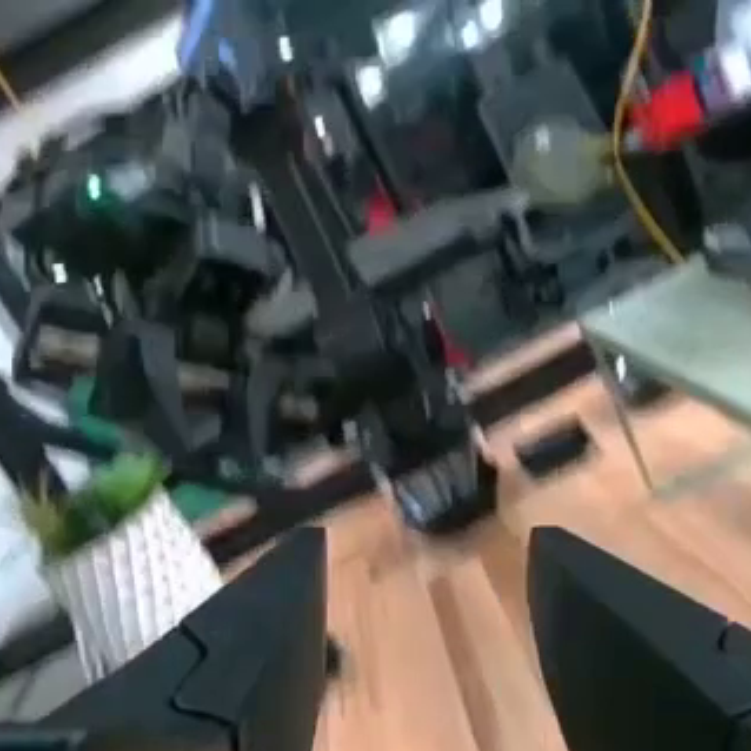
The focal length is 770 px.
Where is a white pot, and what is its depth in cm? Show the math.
Pixel: (140, 577)
Edges: (71, 624), (199, 539)
Size in the image = sqrt((199 - 71)^2 + (624 - 539)^2) = 154 px
Real size ≈ 13.2 cm
Depth = focal length * real size / size in the image = 770 * 13.2 / 154 = 66.0 cm
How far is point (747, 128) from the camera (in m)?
2.559
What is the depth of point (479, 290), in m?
3.758
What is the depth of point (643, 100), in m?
2.516
